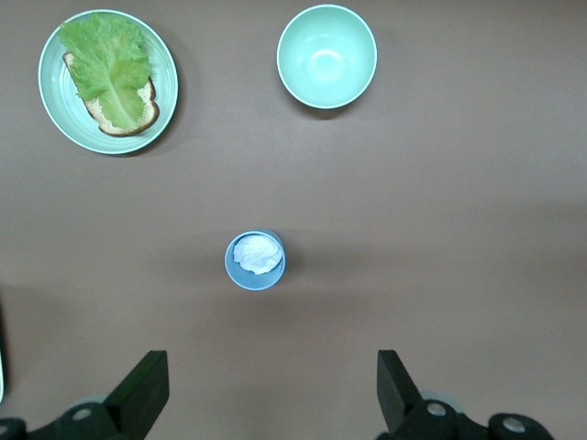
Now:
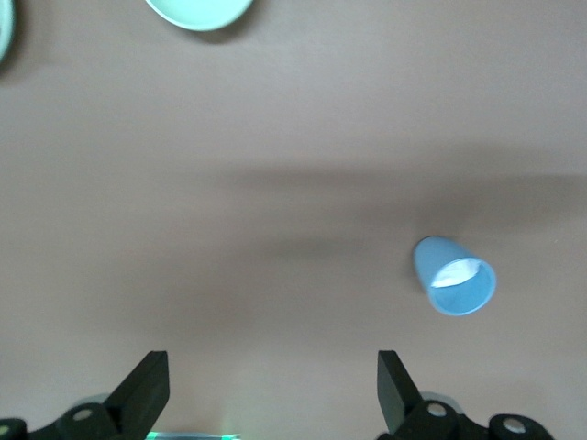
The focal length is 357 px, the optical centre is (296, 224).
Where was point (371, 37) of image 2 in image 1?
[449, 112]
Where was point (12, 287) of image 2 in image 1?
[125, 330]
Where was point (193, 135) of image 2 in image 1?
[304, 190]
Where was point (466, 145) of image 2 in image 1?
[531, 195]
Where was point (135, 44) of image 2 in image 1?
[262, 120]
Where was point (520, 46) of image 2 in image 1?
[567, 117]
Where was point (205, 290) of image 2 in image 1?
[303, 330]
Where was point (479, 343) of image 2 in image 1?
[560, 381]
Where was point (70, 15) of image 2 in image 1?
[214, 100]
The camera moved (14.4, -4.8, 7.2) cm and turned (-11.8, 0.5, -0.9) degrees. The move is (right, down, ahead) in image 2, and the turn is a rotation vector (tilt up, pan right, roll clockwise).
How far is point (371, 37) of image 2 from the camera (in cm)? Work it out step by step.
Match in image 1: (449, 112)
Lens distortion: small
With the camera's turn undone = (449, 112) rotated by (11.8, -0.5, 0.9) degrees = (462, 28)
Shift in x = 462 - 371 = 91 px
Pixels from centre = 462 - 296 = 166 px
Depth = (focal length * move right - pixels from centre * move ahead) / shift = (357 * 14.4 - 166 * 7.2) / 91 = (5140.8 - 1195.2) / 91 = 3945.6 / 91 = 43.4 cm
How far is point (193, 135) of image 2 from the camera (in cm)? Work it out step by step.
Match in image 1: (304, 190)
Lens distortion: small
With the camera's turn undone = (304, 190) rotated by (11.8, -0.5, 0.9) degrees = (302, 113)
Shift in x = 302 - 193 = 109 px
Pixels from centre = 302 - 296 = 6 px
Depth = (focal length * move right - pixels from centre * move ahead) / shift = (357 * 14.4 - 6 * 7.2) / 109 = (5140.8 - 43.2) / 109 = 5097.6 / 109 = 46.8 cm
